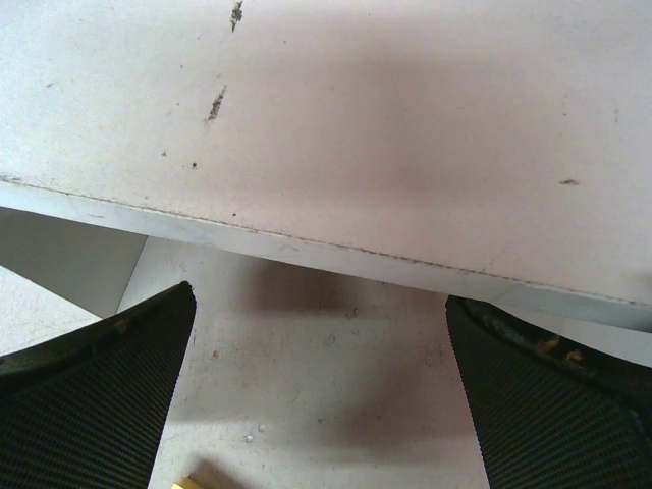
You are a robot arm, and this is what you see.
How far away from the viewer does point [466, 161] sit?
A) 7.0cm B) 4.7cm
A
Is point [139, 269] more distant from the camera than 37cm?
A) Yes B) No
B
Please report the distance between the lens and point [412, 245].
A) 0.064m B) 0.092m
A
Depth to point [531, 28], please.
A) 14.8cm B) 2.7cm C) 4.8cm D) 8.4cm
D
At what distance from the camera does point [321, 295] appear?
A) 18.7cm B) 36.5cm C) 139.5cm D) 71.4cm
A
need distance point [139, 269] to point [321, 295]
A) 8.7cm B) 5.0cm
A
